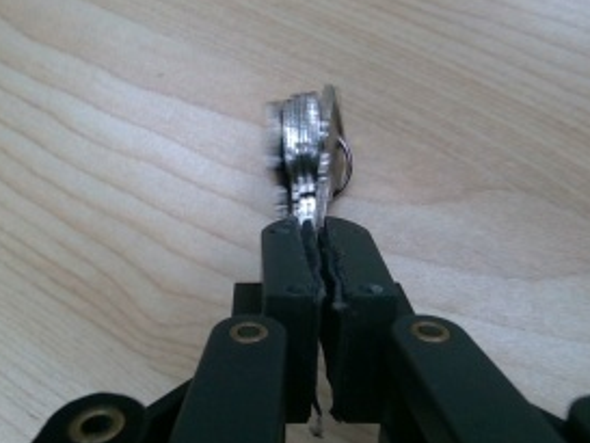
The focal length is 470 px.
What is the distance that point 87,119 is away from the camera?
0.453 ft

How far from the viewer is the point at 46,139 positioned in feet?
0.45

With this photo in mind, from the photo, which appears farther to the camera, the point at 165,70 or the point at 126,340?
the point at 165,70

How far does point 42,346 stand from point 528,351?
124 millimetres

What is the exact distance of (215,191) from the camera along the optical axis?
130 millimetres

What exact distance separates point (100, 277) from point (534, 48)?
0.14m

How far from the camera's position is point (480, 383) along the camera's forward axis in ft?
0.20

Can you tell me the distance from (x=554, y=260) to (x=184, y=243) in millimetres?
95

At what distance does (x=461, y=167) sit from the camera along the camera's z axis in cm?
12.8

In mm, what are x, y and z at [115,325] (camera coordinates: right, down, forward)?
(-48, 28, 122)

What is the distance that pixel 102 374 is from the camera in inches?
4.68

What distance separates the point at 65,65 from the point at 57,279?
6.7 cm

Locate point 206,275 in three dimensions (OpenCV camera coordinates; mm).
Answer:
(-24, 14, 124)

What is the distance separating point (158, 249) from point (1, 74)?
0.260 ft

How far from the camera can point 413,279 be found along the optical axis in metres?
0.12

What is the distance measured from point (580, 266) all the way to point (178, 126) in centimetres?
11.3

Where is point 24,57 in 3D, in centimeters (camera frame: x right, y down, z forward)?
(-8.5, -5.2, 14.5)

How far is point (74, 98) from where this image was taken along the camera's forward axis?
14.0cm

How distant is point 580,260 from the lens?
12.0 cm
